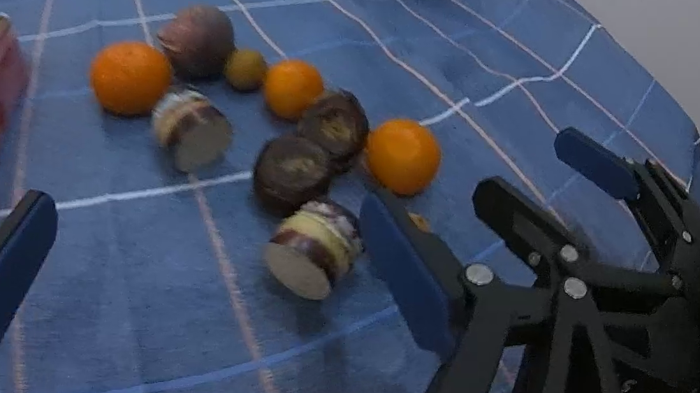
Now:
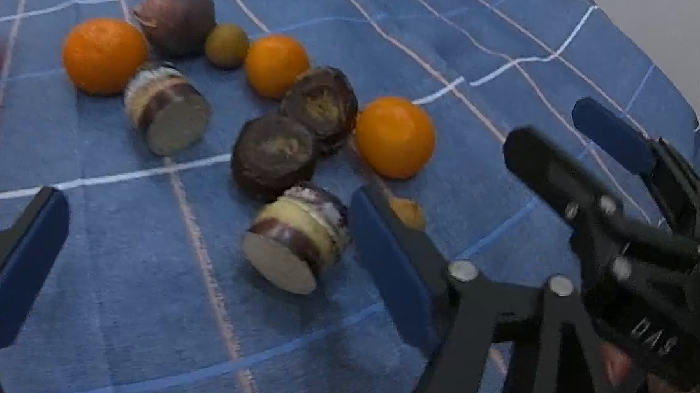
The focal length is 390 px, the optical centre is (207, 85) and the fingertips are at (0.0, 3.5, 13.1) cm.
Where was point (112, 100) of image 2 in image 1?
[137, 120]
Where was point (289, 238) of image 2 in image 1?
[307, 248]
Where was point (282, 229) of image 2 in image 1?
[301, 239]
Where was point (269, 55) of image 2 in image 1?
[286, 79]
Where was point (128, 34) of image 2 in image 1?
[153, 57]
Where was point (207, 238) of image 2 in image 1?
[230, 249]
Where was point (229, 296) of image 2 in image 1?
[251, 302]
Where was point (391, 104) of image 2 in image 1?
[399, 125]
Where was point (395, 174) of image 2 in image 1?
[403, 191]
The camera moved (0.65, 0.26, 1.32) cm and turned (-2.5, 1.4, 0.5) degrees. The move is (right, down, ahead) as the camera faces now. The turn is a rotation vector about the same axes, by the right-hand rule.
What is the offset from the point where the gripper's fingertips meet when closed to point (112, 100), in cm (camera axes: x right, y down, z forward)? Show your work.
Match in image 1: (137, 120)
Lens distortion: too large to triangulate
Depth by eye: about 20.7 cm
Right of the camera: about -5.2 cm
Down from the camera: about 0.8 cm
From the fingertips = (right, down, depth) - fingertips = (-5.2, 0.8, 20.7) - (0.0, 3.5, 13.1) = (-5.2, -2.7, 7.6) cm
Is that point where the fingertips would close? no
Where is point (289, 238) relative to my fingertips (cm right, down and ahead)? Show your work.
Match in image 1: (307, 248)
Lens distortion: too large to triangulate
Depth by eye: about 11.2 cm
Right of the camera: about 2.5 cm
Down from the camera: about 4.7 cm
From the fingertips = (right, down, depth) - fingertips = (2.5, 4.7, 11.2) - (0.0, 3.5, 13.1) = (2.5, 1.2, -1.9) cm
Is that point where the fingertips would close? maybe
